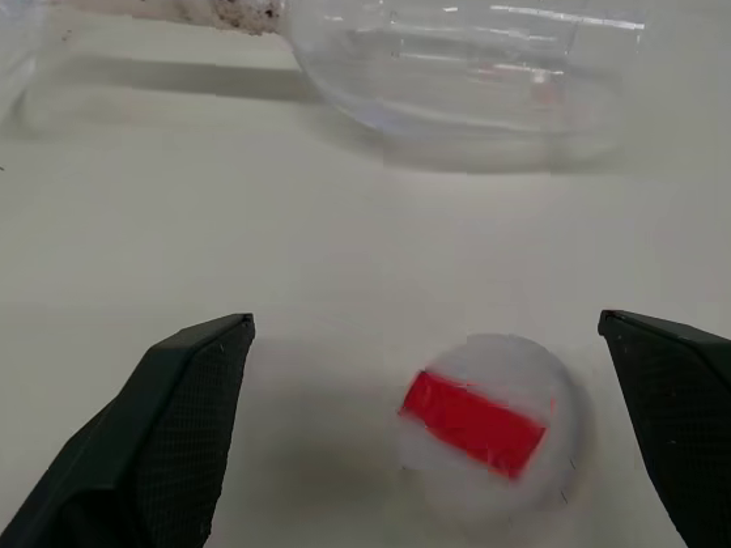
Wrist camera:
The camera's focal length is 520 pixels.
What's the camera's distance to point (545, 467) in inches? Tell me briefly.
Its depth is about 3.6 inches.

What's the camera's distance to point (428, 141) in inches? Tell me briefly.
Its depth is about 6.3 inches.

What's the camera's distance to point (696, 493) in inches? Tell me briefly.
Its depth is about 2.8 inches.

